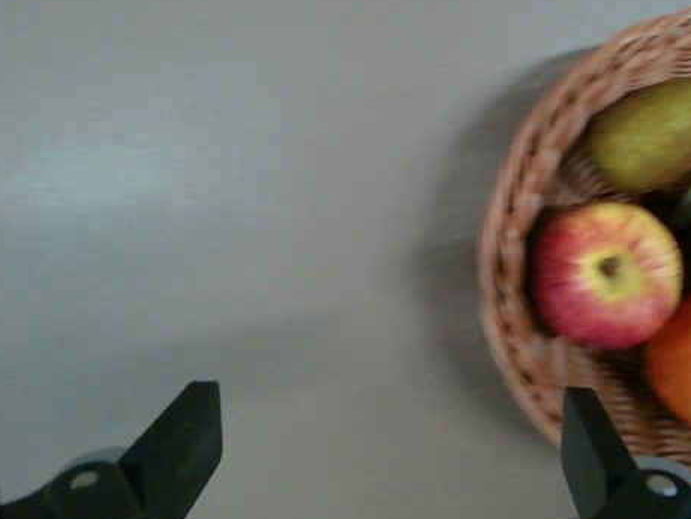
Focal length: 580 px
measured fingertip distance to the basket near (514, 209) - 12.8 centimetres
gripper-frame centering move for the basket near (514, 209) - right by 5.0 centimetres; up by 4.9 centimetres
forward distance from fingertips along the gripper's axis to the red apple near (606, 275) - 10.7 centimetres
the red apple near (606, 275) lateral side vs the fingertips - right
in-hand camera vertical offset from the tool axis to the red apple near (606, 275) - up by 1.8 centimetres
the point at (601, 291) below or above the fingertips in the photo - above
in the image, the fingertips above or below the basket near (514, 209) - below
